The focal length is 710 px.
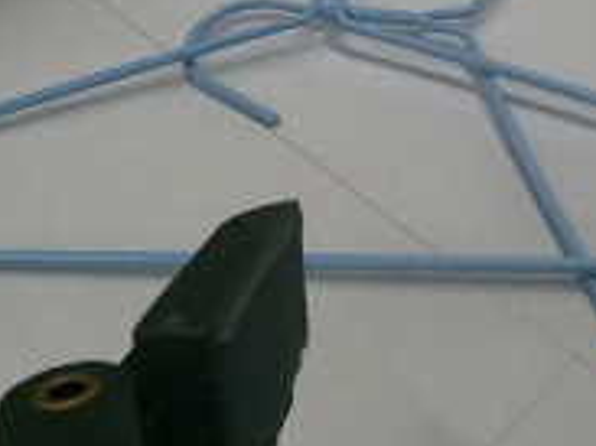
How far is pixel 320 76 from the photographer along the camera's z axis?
0.812ft

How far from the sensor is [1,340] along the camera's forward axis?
0.662 ft

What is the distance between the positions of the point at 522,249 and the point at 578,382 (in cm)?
4.2

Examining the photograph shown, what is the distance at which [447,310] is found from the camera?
0.180 metres

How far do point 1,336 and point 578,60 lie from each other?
194 mm

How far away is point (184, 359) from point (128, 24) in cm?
23.5

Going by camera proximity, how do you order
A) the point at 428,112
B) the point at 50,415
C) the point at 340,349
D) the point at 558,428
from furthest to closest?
the point at 428,112
the point at 340,349
the point at 558,428
the point at 50,415

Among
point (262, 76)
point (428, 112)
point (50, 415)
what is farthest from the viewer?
point (262, 76)

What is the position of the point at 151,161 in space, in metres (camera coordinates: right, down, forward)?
(-0.044, -0.019, 0.235)

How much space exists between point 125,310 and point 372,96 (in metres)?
0.103

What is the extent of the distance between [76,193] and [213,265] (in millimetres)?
156

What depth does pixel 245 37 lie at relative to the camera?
26.4 centimetres

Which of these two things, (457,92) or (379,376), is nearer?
(379,376)

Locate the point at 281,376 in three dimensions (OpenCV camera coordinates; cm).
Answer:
(-0.2, 2.0, 9.3)

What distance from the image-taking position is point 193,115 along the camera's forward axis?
0.804ft

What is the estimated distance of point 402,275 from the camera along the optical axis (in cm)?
19.0

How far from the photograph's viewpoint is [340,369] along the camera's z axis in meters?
0.176

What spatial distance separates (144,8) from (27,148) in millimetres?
77

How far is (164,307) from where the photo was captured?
78 millimetres

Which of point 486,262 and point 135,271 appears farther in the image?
point 135,271

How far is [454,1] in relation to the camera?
0.263 metres

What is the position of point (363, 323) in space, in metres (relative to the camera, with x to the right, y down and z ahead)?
(0.017, 0.026, 0.183)

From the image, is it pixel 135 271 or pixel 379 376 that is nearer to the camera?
pixel 379 376
